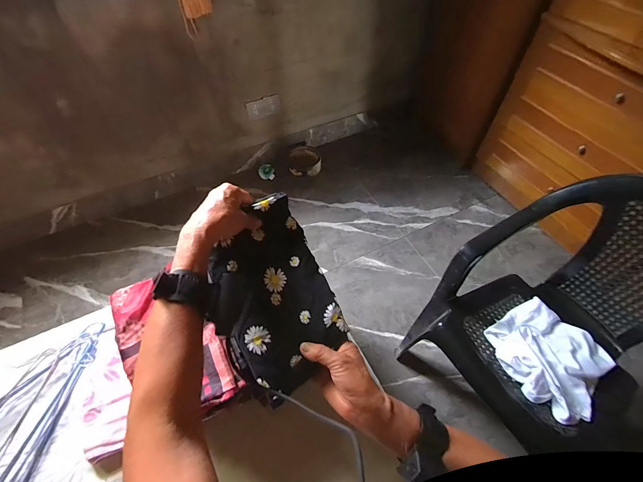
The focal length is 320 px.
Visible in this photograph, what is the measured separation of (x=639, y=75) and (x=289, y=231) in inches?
74.27

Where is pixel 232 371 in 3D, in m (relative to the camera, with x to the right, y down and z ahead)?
(-0.142, 0.208, 0.509)

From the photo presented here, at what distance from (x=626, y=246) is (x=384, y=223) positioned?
103.7 centimetres

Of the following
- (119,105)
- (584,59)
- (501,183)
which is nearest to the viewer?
(119,105)

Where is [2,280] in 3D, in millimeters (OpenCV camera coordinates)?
(-1413, 174, 1412)

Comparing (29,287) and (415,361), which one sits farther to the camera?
(29,287)

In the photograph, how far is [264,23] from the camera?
1422 millimetres

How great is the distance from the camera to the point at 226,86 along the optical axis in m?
1.53

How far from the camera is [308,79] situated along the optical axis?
179.4 cm

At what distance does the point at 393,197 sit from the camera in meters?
1.97

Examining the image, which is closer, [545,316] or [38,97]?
[545,316]

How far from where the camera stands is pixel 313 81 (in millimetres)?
1830

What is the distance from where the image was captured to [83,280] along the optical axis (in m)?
1.42

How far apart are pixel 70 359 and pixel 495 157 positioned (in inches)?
92.00

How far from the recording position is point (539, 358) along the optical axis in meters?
0.79

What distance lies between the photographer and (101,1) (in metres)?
1.09

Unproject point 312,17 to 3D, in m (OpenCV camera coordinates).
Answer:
(-0.043, -1.067, 1.525)

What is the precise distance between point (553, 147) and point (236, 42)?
1.72 metres

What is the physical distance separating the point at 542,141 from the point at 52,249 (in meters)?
2.58

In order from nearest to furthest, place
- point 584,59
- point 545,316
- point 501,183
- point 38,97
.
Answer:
point 545,316 < point 38,97 < point 584,59 < point 501,183

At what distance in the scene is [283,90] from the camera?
68.62 inches

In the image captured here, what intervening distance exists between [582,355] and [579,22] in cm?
198.0
